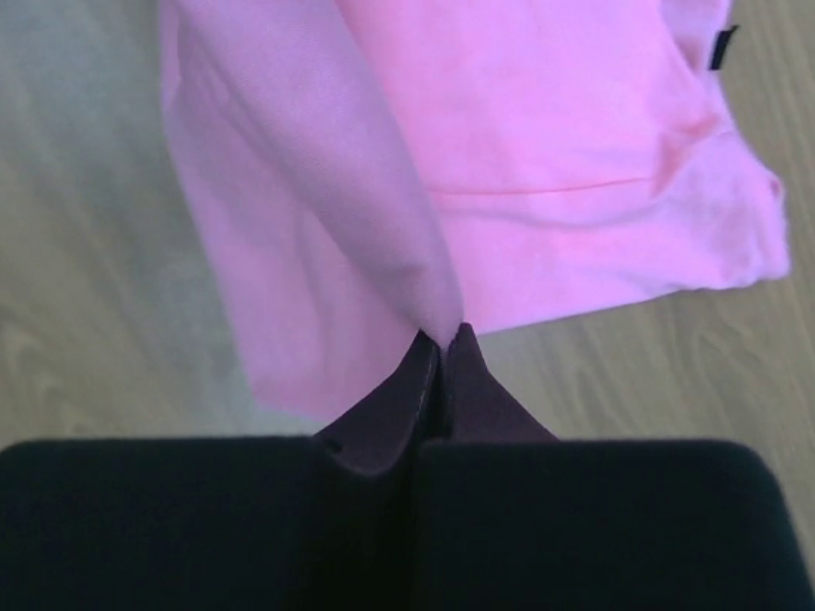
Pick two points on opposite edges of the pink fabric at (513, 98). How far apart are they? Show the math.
True size ≈ 23.1 cm
Edge pixels: (178, 169), (708, 57)
Size in the image = √((708 − 178)² + (169 − 57)²) = 542 px
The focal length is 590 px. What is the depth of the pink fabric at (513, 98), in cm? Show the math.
Distance from the camera = focal length × true size / size in the image = 590 × 23.1 / 542 = 25.1 cm
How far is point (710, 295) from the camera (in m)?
0.290
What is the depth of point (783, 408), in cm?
31.1
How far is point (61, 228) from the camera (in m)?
0.232
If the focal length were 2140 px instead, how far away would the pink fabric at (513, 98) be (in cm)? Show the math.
Distance from the camera = focal length × true size / size in the image = 2140 × 23.1 / 542 = 91.2 cm
